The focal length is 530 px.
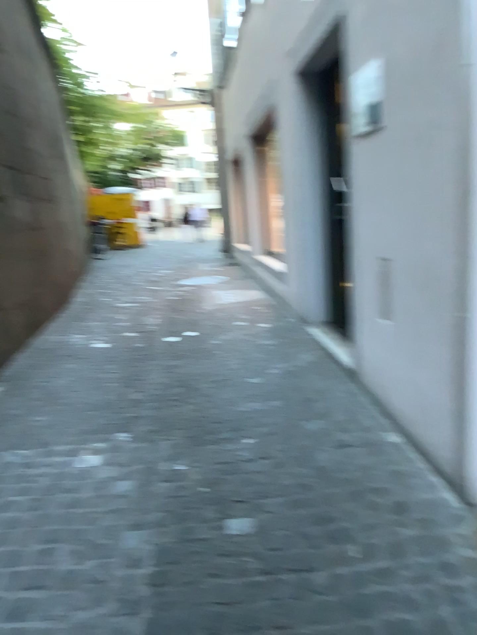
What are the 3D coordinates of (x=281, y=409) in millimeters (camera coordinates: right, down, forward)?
(247, 563, 2992)

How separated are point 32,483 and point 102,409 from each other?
845 mm

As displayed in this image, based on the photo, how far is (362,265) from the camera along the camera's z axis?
239 centimetres

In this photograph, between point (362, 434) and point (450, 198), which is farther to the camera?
point (362, 434)

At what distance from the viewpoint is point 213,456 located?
2529mm

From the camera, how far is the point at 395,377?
7.21 ft

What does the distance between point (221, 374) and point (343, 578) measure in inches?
82.2

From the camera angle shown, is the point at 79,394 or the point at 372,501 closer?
the point at 372,501

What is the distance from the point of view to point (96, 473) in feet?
8.05

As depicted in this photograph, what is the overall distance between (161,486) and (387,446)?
1.06 meters

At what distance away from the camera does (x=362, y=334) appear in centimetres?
248

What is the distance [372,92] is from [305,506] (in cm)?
168

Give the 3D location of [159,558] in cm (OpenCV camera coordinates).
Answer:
(-28, 88, 186)

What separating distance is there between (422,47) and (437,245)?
2.17ft

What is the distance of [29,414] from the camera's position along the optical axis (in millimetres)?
3129

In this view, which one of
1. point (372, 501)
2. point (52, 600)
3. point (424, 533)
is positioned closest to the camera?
point (52, 600)

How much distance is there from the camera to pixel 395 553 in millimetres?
1765

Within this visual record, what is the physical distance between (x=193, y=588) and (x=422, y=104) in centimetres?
179

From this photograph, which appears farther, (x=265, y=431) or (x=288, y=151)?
(x=288, y=151)

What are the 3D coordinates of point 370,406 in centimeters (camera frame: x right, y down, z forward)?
(73, 53, 288)

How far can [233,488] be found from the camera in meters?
2.24

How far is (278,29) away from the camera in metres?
3.58

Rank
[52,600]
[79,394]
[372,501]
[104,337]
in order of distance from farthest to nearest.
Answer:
[104,337] → [79,394] → [372,501] → [52,600]
